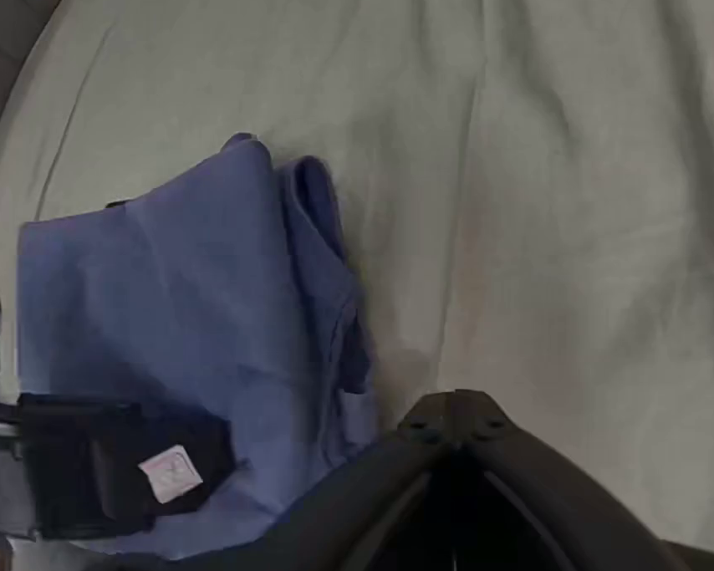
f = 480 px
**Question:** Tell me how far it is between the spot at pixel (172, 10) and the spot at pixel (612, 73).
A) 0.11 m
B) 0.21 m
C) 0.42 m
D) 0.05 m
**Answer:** C)

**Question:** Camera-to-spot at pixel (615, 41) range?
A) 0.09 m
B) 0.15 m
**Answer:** B)

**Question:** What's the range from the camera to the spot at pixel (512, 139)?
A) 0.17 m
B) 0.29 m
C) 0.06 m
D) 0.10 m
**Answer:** A)

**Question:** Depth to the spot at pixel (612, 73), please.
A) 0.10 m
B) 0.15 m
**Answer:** B)

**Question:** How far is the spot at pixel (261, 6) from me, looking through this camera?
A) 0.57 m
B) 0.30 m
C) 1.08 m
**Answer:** B)

